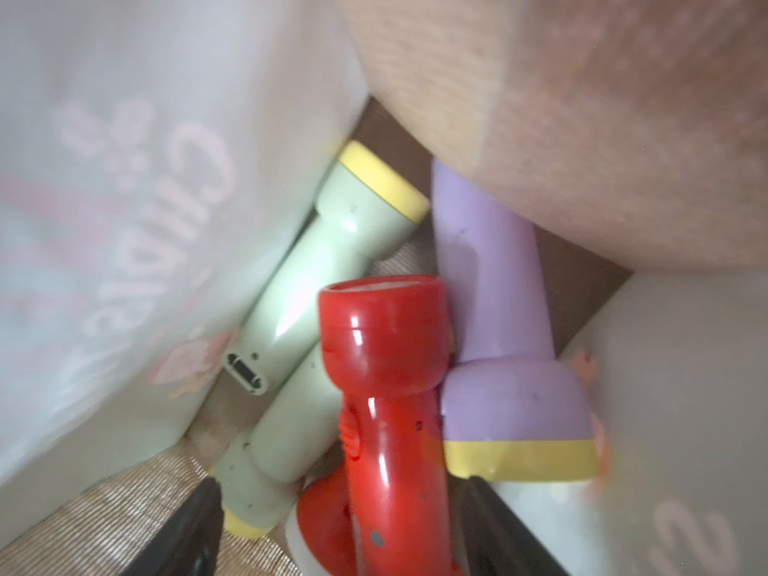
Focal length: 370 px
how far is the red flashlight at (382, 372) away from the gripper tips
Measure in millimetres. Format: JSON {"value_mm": 33}
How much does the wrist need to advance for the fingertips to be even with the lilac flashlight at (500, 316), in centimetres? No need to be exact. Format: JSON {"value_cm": 5}
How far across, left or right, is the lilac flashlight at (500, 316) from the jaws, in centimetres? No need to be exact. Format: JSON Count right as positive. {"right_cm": 5}
